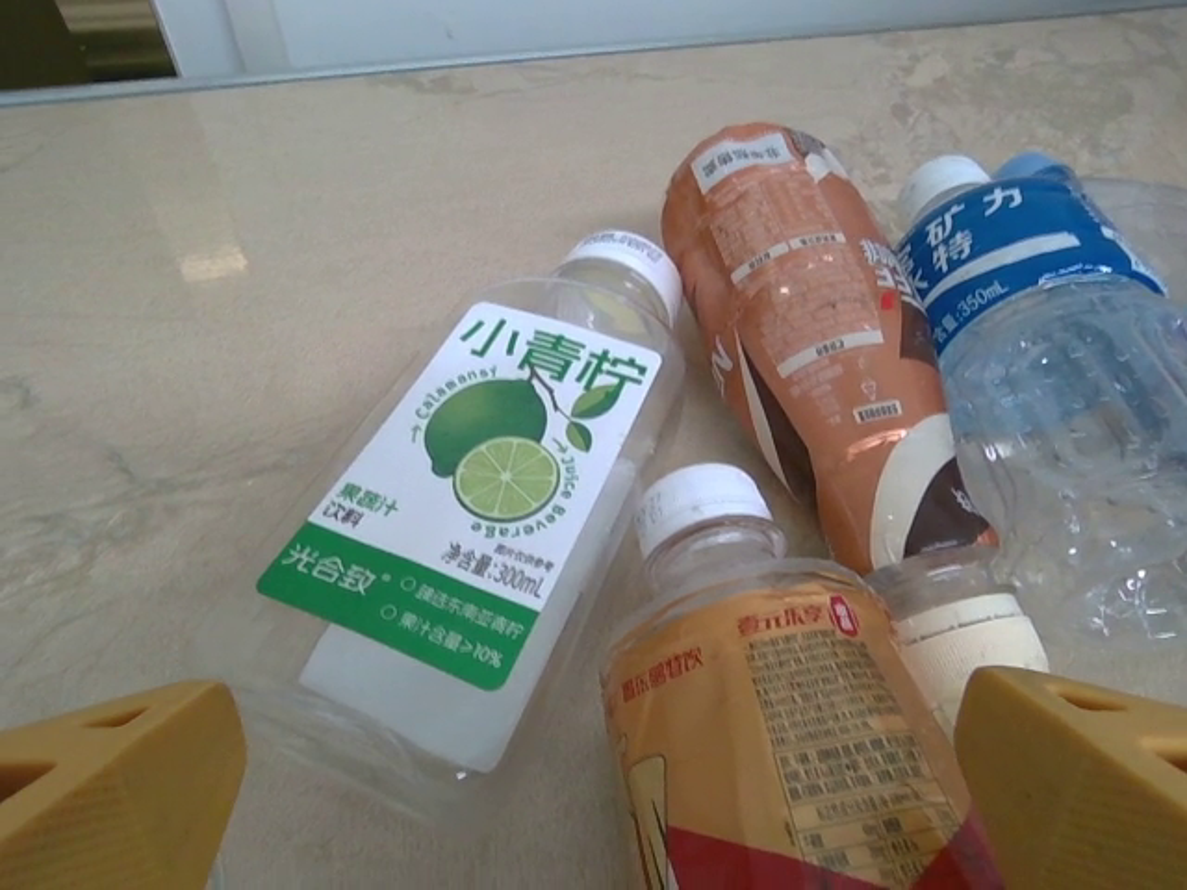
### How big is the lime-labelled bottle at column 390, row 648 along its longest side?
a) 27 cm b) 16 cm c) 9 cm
b) 16 cm

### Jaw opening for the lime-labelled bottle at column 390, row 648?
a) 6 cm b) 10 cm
a) 6 cm

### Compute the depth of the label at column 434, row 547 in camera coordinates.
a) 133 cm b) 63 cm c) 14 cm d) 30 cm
c) 14 cm

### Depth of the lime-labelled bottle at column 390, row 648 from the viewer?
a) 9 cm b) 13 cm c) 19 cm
b) 13 cm

